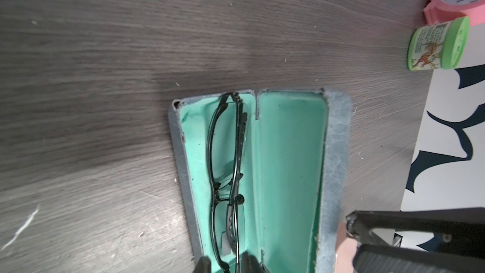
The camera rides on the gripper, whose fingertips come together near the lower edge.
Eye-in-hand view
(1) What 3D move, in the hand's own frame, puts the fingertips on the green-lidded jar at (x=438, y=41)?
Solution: right: 32.9 cm; up: 10.3 cm; forward: 27.7 cm
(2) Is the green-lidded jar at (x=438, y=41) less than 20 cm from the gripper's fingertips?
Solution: no
